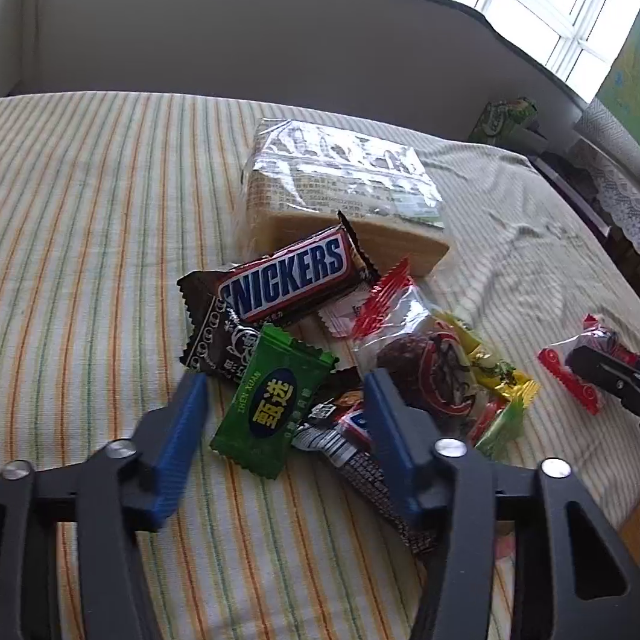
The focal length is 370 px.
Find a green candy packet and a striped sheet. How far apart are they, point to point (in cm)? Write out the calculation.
Green candy packet: at (287, 369), depth ≈ 11.2 cm
Striped sheet: at (43, 328), depth ≈ 11.8 cm
Offset in the image plane ≈ 9.2 cm
Depth offset = 11.8 - 11.2 = 0.6 cm
Total distance = √(offset in the image plane² + depth offset²) = √(9.2² + 0.6²) = 9.2 cm
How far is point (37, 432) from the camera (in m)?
0.093
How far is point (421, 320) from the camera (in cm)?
13.0
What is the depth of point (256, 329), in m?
0.126
